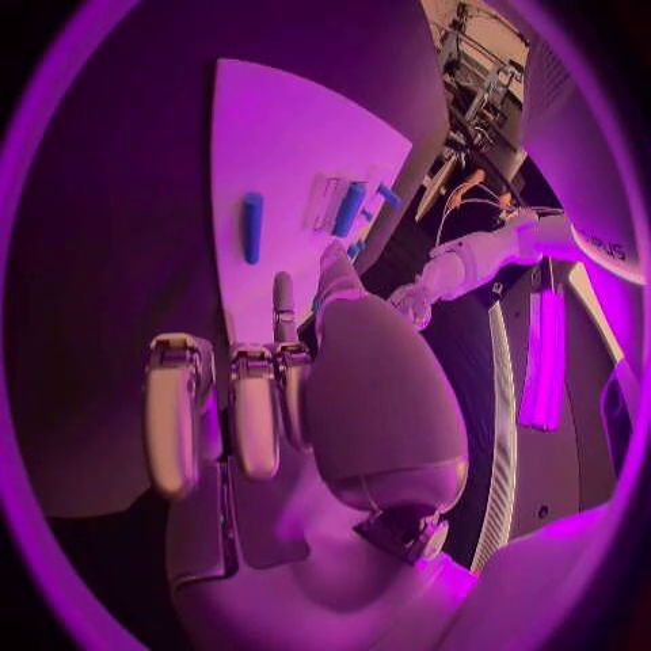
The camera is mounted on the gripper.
Which has the larger distance to the camera, pixel [182, 282] or pixel [384, 149]? -> Pixel [384, 149]
Can you see whether pixel [175, 190] or pixel [475, 251] is farther from the camera? -> Pixel [475, 251]
Please report the distance between the lens and pixel [474, 354]. Give it in mm. -> Around 1498 mm
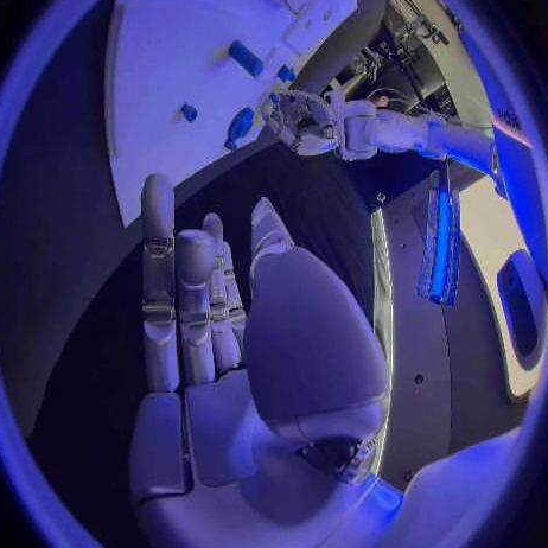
Which has the larger distance to the camera, pixel [189, 142] or pixel [128, 204]? -> Pixel [189, 142]
Can you see whether pixel [178, 164] or pixel [210, 161] is farther from the camera? -> Pixel [210, 161]
Please report the distance between the lens and pixel [183, 118]. Give it in mm. -> Around 134 mm
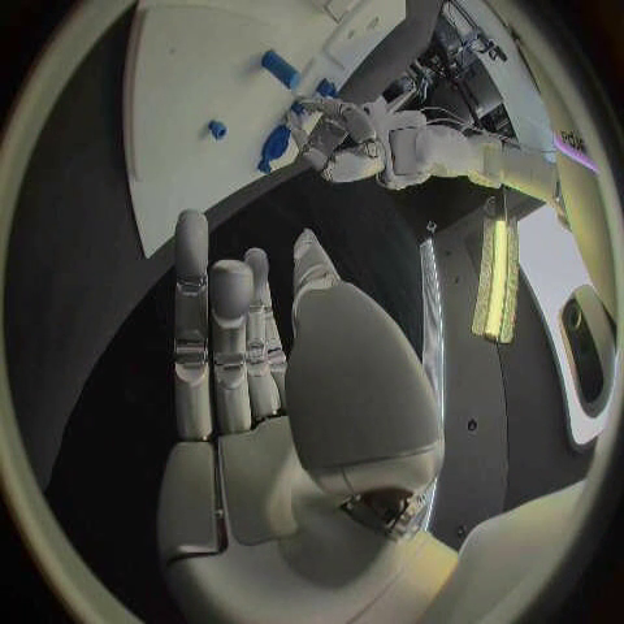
Which has the larger distance to the camera, pixel [224, 185] or pixel [421, 255]? -> Pixel [421, 255]
Can you see whether pixel [182, 159] or pixel [203, 152] is farther from the camera? -> Pixel [203, 152]
Please report the distance between the lens and pixel [404, 302]. Give it in mm. -> Around 1576 mm
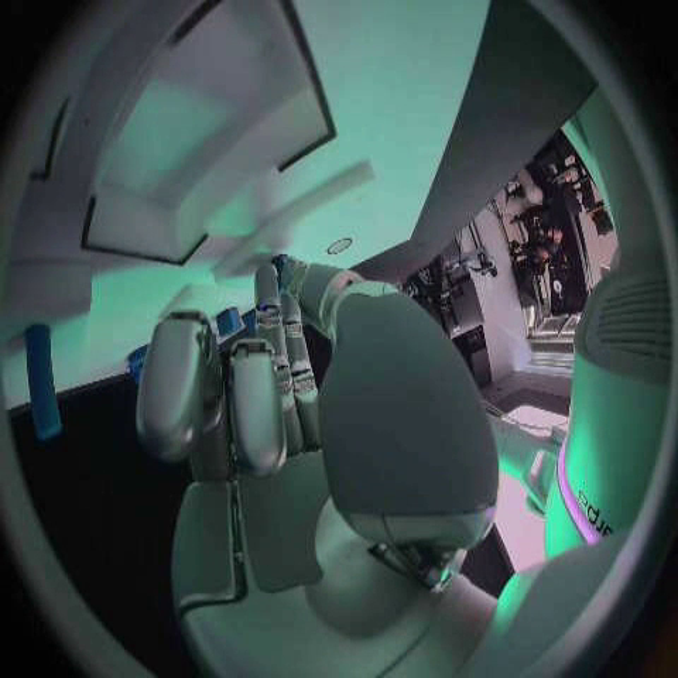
Which has the larger distance to the camera, pixel [476, 185] or pixel [205, 254]? -> Pixel [476, 185]
Can you see whether pixel [403, 156] or pixel [408, 229] is farther from the camera? -> Pixel [408, 229]
Please report the distance between the lens and pixel [326, 252]. Give it in mm. -> Around 156 mm
